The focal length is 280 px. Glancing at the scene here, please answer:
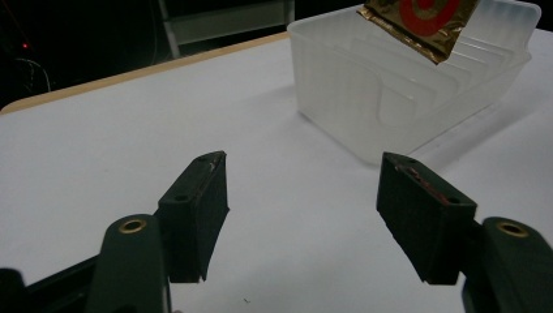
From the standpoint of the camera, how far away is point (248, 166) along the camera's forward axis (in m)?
0.263

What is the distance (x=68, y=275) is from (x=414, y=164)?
97mm

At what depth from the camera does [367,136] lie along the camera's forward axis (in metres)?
0.241

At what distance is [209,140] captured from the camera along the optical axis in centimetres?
29.3

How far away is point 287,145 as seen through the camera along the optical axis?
11.14 inches

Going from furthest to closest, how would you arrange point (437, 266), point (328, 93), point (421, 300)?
point (328, 93)
point (421, 300)
point (437, 266)

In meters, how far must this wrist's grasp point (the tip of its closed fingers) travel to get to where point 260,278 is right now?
0.105

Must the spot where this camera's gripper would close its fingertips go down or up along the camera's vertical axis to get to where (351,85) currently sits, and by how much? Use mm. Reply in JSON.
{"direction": "up", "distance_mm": 65}

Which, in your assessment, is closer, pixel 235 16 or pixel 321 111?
pixel 321 111

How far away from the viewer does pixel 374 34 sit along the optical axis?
1.117ft

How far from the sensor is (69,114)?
1.115 feet

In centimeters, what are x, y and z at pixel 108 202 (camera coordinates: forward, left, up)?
(23.8, 14.2, -3.9)

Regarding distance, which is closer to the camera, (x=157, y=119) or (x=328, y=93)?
(x=328, y=93)

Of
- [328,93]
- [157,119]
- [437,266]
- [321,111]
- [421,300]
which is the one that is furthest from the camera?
[157,119]

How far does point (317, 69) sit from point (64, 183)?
0.252m

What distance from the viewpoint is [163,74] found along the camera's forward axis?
406 mm

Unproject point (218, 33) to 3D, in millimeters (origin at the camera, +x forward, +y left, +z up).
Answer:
(1703, 352, 746)

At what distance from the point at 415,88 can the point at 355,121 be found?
0.520ft

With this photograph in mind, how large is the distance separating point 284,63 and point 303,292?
330mm

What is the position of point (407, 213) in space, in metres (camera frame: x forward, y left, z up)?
(0.085, -0.039, -0.017)

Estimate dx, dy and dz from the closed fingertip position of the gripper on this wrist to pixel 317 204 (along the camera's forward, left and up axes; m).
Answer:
(0.115, -0.023, -0.031)

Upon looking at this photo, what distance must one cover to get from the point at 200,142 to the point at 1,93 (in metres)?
1.552

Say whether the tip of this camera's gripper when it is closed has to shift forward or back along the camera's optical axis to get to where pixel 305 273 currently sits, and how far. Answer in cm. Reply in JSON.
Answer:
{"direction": "forward", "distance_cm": 7.4}

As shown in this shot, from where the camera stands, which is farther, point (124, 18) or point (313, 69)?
point (124, 18)

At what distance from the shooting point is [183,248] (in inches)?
2.85

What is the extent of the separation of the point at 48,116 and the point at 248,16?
162.3cm

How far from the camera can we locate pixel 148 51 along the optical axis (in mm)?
1719
